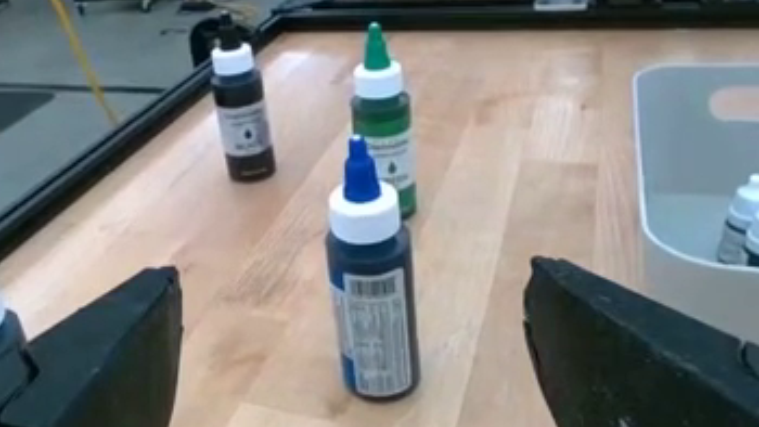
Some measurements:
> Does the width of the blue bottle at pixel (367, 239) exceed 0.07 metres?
No
